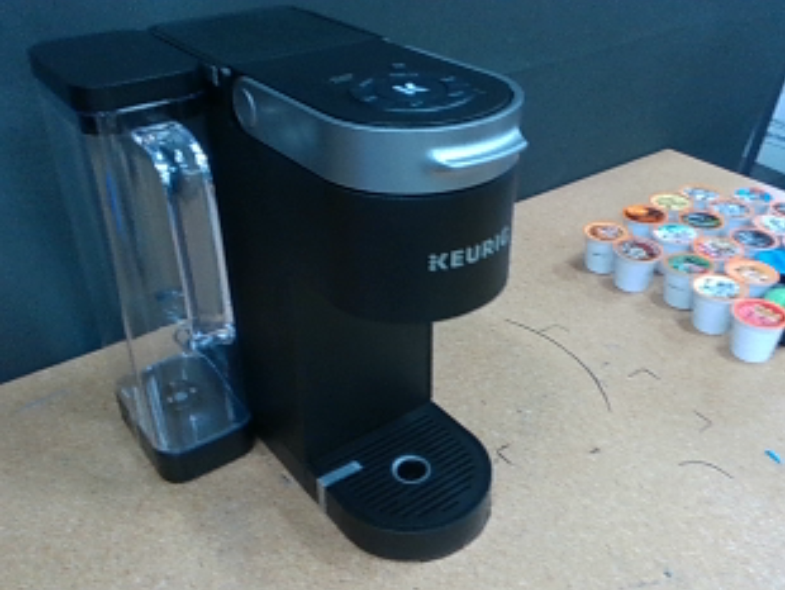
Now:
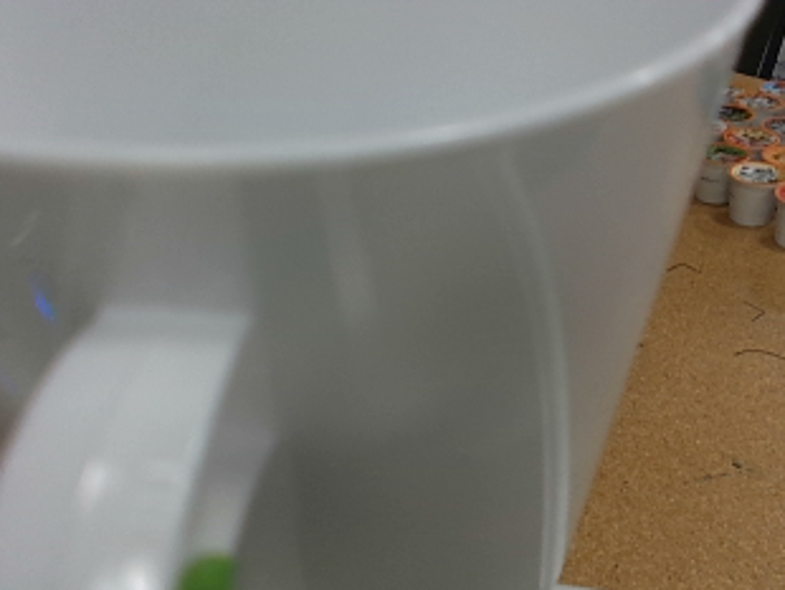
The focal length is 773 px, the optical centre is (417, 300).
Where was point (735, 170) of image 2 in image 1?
[699, 283]
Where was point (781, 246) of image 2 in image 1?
[735, 356]
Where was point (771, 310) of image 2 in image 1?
[717, 421]
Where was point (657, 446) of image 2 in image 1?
[600, 552]
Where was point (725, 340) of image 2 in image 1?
[673, 450]
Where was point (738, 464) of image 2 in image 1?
[668, 573]
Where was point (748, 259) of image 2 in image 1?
[703, 368]
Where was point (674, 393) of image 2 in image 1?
[622, 500]
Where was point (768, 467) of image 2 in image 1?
[695, 578]
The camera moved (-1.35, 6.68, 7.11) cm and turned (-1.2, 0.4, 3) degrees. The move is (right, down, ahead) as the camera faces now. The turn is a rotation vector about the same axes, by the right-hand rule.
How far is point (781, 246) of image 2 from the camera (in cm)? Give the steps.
Same point in image 1: (735, 356)
Lens distortion: small
With the camera's turn undone = (735, 356) rotated by (1.2, -0.4, -3) degrees = (730, 323)
Parallax in y = 323 - 246 = 77 px
Pixels from centre = 323 - 300 = 23 px
Depth = (focal length * move down - pixels from centre * move ahead) / parallax = (773 * 6.68 - 23 * 7.11) / 77 = (5163.64 - 163.53) / 77 = 5000.11 / 77 = 64.9 cm
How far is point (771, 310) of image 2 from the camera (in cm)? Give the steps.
Same point in image 1: (717, 421)
Lens distortion: small
With the camera's turn undone = (717, 421) rotated by (1.2, -0.4, -3) degrees = (715, 389)
Parallax in y = 389 - 310 = 79 px
Pixels from centre = 389 - 300 = 89 px
Depth = (focal length * move down - pixels from centre * move ahead) / parallax = (773 * 6.68 - 89 * 7.11) / 79 = (5163.64 - 632.79) / 79 = 4530.85 / 79 = 57.4 cm
